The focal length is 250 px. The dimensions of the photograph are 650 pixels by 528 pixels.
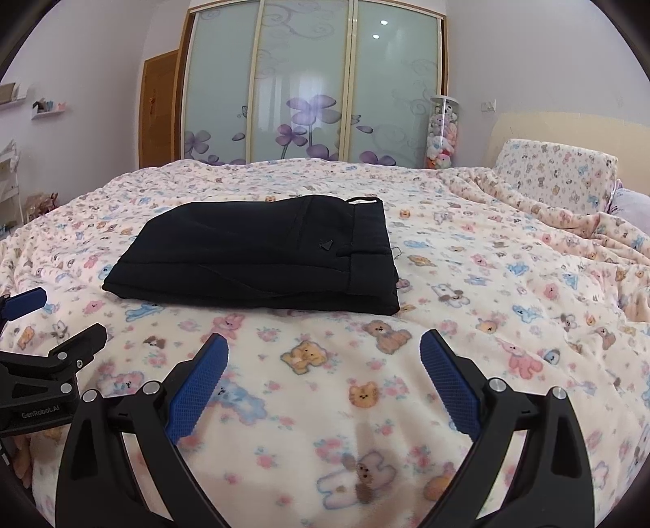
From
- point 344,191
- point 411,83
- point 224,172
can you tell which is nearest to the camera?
point 344,191

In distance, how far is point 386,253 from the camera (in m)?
0.249

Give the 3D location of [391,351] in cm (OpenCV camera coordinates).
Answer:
(5.2, 6.8, 18.3)

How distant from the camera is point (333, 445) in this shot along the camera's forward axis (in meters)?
0.114

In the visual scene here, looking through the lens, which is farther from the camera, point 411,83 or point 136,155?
point 136,155

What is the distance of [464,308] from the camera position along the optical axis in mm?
232

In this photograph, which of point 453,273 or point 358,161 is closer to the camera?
point 453,273

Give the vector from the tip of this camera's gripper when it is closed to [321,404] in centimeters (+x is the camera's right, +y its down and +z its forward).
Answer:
(-0.3, 5.3, 1.5)

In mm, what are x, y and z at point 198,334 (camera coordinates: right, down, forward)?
(-108, 59, 190)

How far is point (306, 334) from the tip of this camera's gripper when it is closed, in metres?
0.084

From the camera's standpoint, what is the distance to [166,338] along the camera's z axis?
177 millimetres

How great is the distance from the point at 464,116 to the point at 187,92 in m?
2.538

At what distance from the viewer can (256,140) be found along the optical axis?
6.611 ft

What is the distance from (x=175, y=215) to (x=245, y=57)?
2318 mm

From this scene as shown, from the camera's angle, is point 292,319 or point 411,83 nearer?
point 292,319

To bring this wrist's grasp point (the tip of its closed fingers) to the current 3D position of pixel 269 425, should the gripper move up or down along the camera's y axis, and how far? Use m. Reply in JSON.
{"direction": "down", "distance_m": 0.057}

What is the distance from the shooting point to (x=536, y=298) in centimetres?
25.0

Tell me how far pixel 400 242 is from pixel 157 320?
0.345m

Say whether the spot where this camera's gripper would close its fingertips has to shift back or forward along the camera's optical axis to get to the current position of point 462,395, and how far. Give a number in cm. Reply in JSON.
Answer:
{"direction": "back", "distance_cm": 6.1}

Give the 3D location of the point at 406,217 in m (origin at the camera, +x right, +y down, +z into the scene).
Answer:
(0.169, -0.097, 0.493)

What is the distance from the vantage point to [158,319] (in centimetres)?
19.8

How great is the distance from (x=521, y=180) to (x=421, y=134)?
4.854 ft

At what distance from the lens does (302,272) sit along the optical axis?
0.737 feet

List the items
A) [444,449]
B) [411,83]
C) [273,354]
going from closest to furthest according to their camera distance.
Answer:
[444,449] → [273,354] → [411,83]

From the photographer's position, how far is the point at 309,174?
1.049m

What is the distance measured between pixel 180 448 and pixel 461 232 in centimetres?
52.5

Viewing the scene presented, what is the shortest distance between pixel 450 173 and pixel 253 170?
0.924m
